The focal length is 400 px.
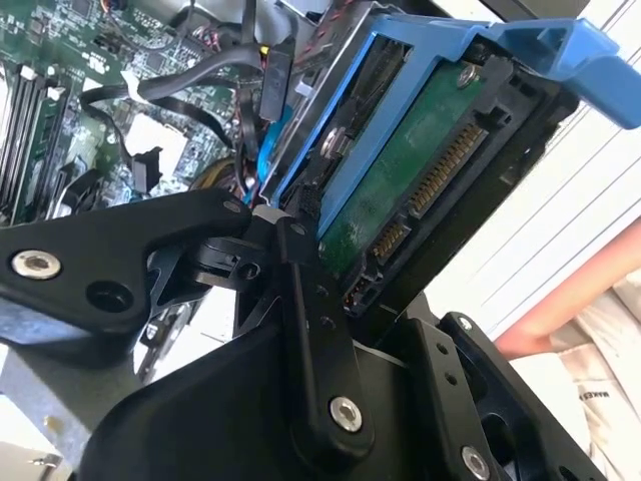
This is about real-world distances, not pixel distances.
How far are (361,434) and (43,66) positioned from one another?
0.368m

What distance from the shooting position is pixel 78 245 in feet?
0.234

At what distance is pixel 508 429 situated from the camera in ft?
0.306

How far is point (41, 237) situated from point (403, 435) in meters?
0.075

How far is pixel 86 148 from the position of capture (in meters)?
0.341

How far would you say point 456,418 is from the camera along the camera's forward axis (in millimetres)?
75

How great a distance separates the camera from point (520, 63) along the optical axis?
0.082 metres

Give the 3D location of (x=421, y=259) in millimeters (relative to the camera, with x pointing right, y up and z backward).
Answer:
(25, -5, -97)

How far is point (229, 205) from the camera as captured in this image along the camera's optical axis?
0.349 feet

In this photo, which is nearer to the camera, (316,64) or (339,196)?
(339,196)

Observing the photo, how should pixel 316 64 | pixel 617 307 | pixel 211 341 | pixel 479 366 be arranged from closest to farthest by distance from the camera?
1. pixel 479 366
2. pixel 316 64
3. pixel 211 341
4. pixel 617 307

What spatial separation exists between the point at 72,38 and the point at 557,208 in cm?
46.1

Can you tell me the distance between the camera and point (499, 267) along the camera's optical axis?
0.441 metres

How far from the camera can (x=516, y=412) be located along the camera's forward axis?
0.093 m

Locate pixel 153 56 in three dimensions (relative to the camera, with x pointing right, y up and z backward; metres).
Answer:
(-0.129, 0.142, -0.304)

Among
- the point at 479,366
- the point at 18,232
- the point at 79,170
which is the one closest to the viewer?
the point at 18,232

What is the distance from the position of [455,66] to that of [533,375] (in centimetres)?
58.3

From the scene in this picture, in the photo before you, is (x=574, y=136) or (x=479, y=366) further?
(x=574, y=136)

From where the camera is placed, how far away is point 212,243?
0.099m

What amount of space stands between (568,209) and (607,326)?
0.302 metres

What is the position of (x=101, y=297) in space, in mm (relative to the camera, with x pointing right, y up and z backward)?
(-37, -10, -67)

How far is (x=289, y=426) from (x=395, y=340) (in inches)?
1.89

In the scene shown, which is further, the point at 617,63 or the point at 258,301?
the point at 258,301
